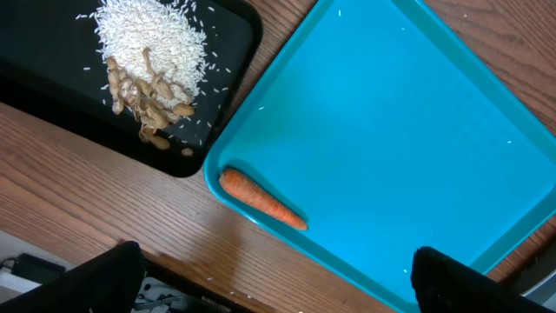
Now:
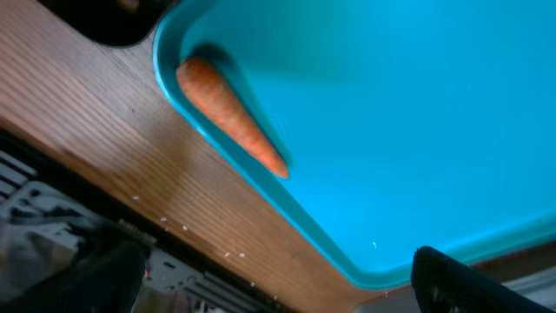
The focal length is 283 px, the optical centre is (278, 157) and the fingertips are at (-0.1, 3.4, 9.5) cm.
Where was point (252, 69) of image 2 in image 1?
[262, 164]
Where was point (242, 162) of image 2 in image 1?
[274, 226]
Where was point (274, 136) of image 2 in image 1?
[288, 203]
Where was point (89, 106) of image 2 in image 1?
[173, 218]
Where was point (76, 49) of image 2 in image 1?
[163, 186]
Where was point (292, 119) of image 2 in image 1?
[295, 187]
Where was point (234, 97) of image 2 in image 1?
[255, 185]
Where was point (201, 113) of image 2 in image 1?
[237, 200]
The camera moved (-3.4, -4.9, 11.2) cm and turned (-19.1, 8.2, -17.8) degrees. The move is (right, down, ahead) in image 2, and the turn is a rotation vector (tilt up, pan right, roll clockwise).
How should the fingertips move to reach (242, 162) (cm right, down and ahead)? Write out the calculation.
Match in image 1: (274, 226)
Lens distortion: small
Without the rotation = (274, 226) rotated by (19.1, -8.2, 17.8) degrees = (228, 121)
Parallax in y = 121 - 162 = -41 px
Pixels from centre = 121 - 157 = -36 px
Depth = (focal length * move down - pixels from centre * move ahead) / parallax = (283 * (-4.9) - (-36) * 11.2) / (-41) = (-1386.7 - (-403.2)) / (-41) = -983.5 / (-41) = 24.0 cm
Right of the camera = (x - centre x) * depth / focal length = (242 - 278) * 24.0 / 283 = -3.1 cm
Down from the camera = (y - centre y) * depth / focal length = (162 - 157) * 24.0 / 283 = 0.4 cm
From the fingertips = (right, down, depth) - fingertips = (-3.1, 0.4, 24.0) - (-0.1, 3.4, 9.5) = (-3.0, -3.0, 14.5) cm
Between the fingers? no
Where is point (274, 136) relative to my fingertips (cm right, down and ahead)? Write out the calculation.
Match in image 1: (288, 203)
Lens distortion: small
Without the rotation = (288, 203) rotated by (19.1, -8.2, 17.8) degrees = (248, 104)
Parallax in y = 104 - 136 = -32 px
Pixels from centre = 104 - 157 = -53 px
Depth = (focal length * move down - pixels from centre * move ahead) / parallax = (283 * (-4.9) - (-53) * 11.2) / (-32) = (-1386.7 - (-593.6)) / (-32) = -793.1 / (-32) = 24.8 cm
Right of the camera = (x - centre x) * depth / focal length = (274 - 278) * 24.8 / 283 = -0.4 cm
Down from the camera = (y - centre y) * depth / focal length = (136 - 157) * 24.8 / 283 = -1.8 cm
From the fingertips = (right, down, depth) - fingertips = (-0.4, -1.8, 24.8) - (-0.1, 3.4, 9.5) = (-0.3, -5.2, 15.3) cm
Between the fingers? no
